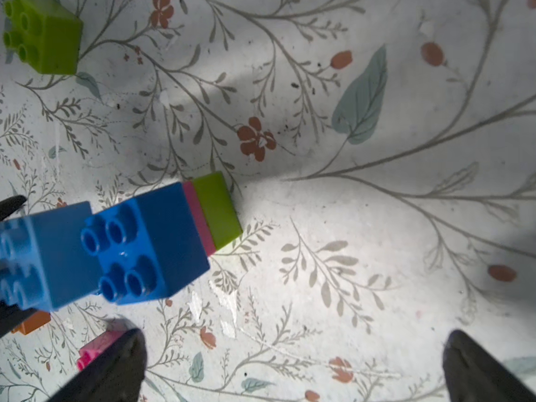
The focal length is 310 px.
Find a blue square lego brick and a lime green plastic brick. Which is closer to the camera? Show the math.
Blue square lego brick: pixel (145, 242), depth ~ 9.8 cm
Lime green plastic brick: pixel (42, 38), depth ~ 16.8 cm
Compare the depths: 9.8 < 16.8
Closer: blue square lego brick
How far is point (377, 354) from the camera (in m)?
0.133
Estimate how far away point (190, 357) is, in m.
0.193
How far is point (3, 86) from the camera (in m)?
0.236
